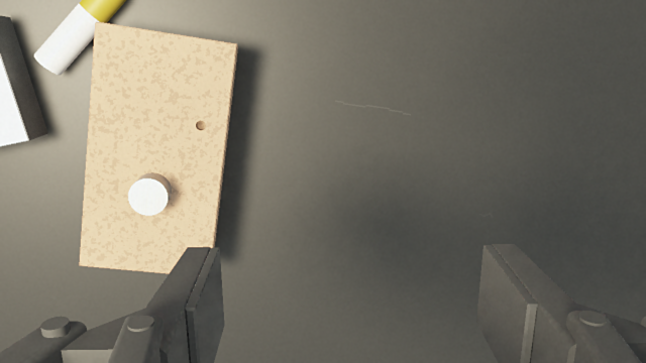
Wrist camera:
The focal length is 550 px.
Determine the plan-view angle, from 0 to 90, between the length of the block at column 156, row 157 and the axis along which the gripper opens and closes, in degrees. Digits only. 81
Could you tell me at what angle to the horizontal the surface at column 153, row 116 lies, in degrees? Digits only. 0
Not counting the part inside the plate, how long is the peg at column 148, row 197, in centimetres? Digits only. 1.3
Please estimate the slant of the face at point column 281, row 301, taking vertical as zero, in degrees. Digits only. 90
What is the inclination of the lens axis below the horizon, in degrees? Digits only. 75
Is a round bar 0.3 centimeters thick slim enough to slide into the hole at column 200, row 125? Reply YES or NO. YES.
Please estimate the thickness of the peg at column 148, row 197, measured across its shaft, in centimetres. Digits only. 1.7
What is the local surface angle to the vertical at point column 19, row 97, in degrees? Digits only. 1
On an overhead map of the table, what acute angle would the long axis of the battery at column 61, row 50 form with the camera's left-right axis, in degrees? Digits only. 46
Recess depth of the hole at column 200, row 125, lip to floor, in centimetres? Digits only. 0.5
